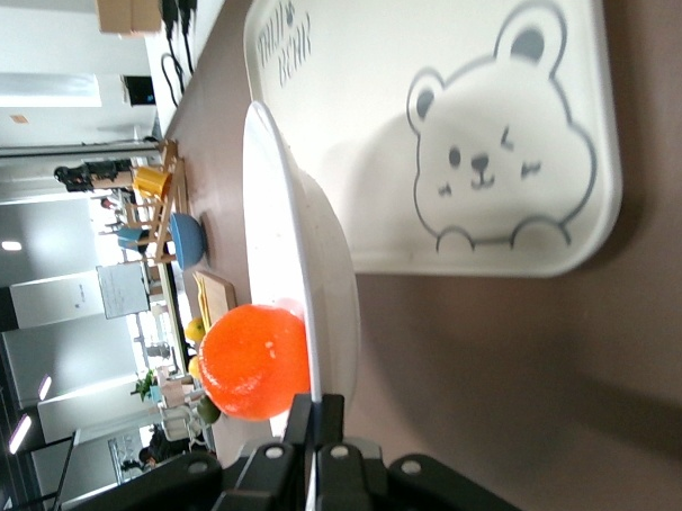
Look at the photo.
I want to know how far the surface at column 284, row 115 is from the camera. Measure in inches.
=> about 16.5 in
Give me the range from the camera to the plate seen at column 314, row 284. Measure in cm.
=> about 16.5 cm
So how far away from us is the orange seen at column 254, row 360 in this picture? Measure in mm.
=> about 248 mm
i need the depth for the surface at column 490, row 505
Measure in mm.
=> about 94 mm
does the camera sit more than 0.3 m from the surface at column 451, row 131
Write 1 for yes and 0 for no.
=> 0
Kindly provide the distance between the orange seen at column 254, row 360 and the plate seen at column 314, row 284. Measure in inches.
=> about 4.1 in
